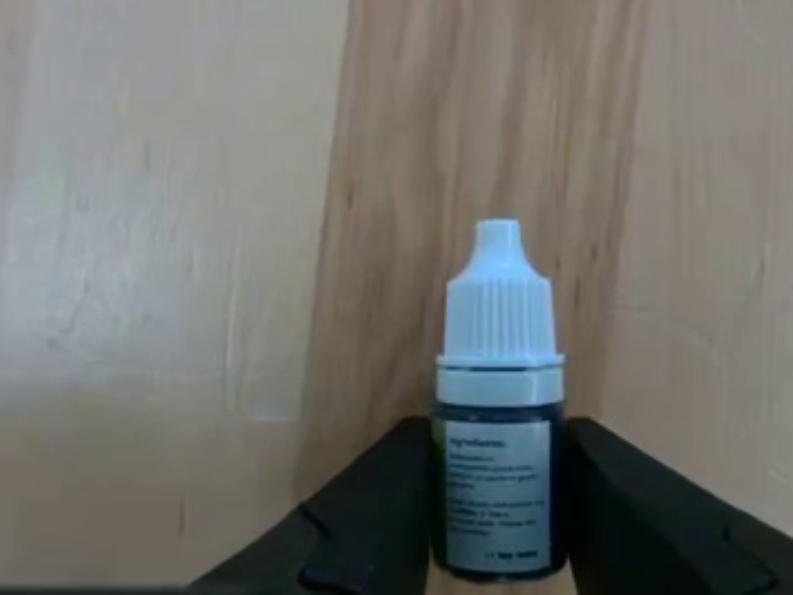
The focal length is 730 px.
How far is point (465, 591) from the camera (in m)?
0.097
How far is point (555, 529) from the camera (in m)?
0.093
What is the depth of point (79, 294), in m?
0.087
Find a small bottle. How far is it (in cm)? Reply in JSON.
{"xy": [501, 363], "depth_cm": 9.0}
